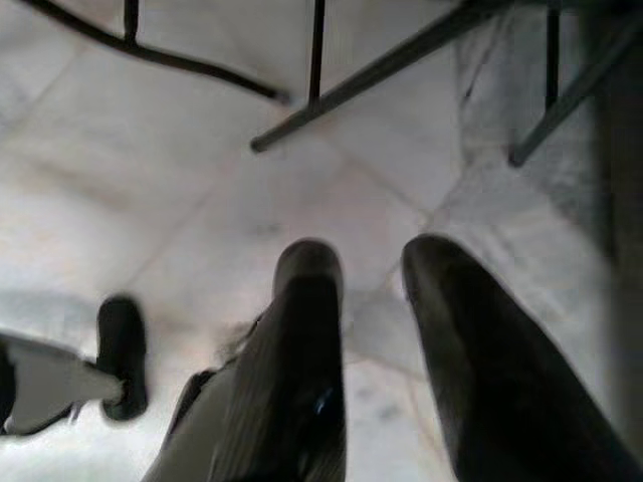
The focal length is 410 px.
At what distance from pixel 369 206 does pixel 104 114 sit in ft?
1.534

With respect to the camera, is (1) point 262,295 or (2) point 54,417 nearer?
(2) point 54,417

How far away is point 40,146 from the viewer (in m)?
0.675

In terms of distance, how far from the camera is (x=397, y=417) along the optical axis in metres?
0.651

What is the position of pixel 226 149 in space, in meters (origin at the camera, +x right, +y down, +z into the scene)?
(-0.155, -0.145, 0.670)

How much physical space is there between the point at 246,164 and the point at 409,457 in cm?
54.4

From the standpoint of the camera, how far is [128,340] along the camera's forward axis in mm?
628

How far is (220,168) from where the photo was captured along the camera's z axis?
0.668m

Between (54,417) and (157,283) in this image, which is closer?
(54,417)

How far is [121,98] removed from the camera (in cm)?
67.7

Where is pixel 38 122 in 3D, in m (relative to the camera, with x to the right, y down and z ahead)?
(-0.473, -0.193, 0.678)

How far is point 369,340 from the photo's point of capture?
2.157 ft

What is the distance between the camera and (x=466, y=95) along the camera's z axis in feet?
2.238

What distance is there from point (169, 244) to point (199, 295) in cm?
9.7

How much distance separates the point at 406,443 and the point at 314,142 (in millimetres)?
512

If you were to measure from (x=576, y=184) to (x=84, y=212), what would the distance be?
81.9 centimetres

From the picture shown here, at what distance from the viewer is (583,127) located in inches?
26.68

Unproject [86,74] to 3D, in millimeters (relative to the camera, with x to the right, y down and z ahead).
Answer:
(-394, -274, 681)

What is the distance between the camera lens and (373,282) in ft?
2.176

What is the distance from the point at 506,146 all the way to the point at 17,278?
2.753 ft
